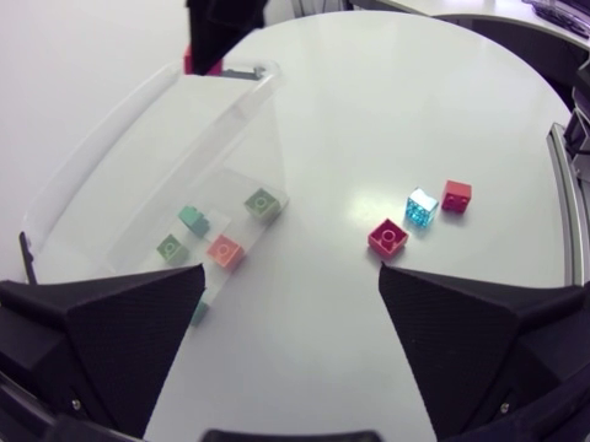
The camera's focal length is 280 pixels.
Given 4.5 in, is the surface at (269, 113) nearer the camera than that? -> Nope
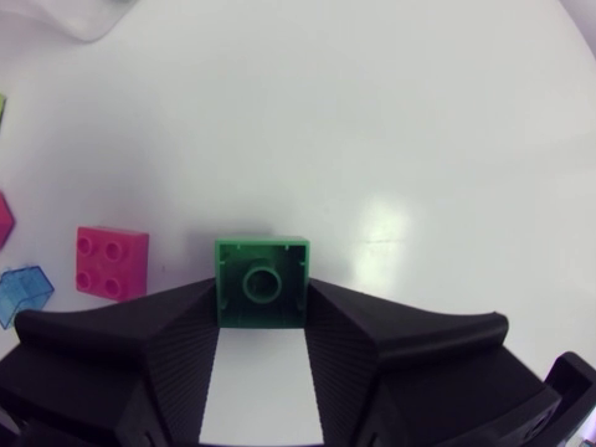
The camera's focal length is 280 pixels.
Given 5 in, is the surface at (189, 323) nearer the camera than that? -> Yep
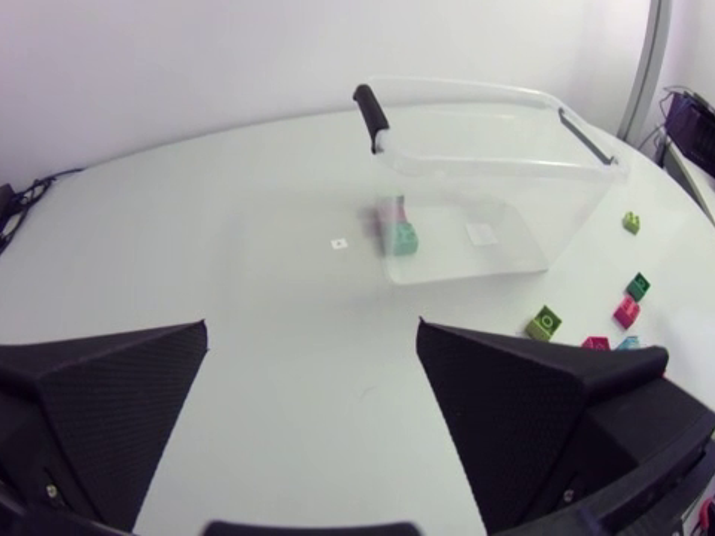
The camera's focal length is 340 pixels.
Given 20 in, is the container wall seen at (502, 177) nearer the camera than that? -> Yep
